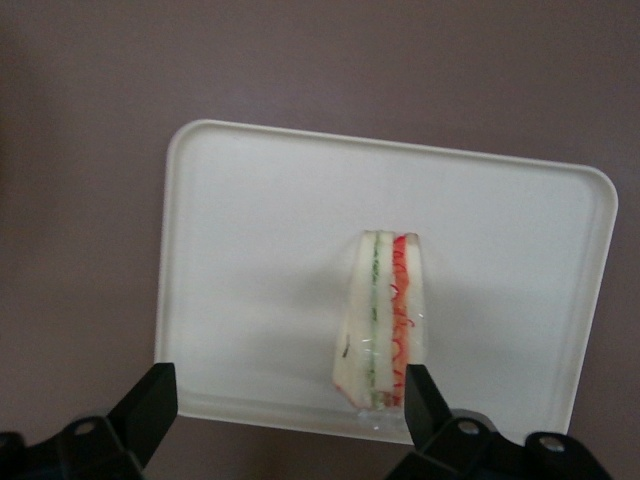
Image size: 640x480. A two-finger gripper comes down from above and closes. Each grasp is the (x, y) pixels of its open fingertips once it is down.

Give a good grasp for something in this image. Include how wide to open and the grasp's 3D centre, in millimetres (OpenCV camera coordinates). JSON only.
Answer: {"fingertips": [[330, 307], [432, 322]], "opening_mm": 73, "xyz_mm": [41, 49, 273]}

